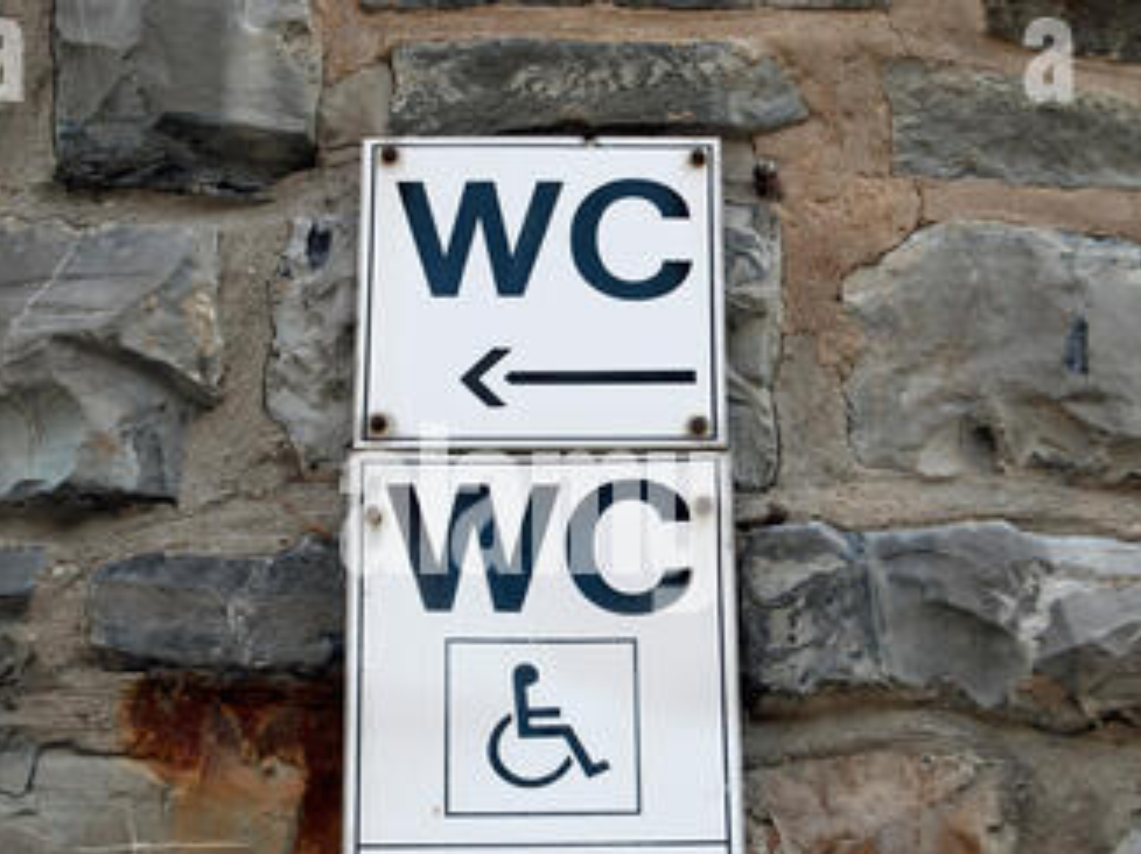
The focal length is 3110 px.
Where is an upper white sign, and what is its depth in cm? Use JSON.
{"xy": [540, 295], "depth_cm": 254.7}
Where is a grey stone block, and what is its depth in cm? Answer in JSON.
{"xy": [589, 89], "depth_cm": 263.0}
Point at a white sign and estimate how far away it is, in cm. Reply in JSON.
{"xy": [540, 719], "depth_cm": 245.8}
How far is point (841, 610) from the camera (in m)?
2.528
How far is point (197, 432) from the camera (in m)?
2.576
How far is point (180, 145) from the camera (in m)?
2.625
